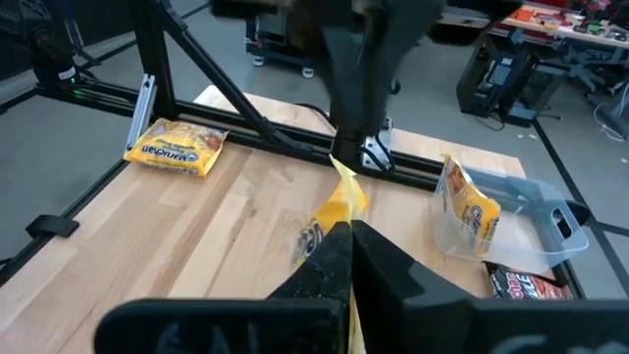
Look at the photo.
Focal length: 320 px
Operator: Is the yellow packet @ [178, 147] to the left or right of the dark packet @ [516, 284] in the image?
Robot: Left
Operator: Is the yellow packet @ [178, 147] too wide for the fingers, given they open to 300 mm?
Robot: Nope
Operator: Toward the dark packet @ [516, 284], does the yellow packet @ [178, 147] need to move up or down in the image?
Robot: Down
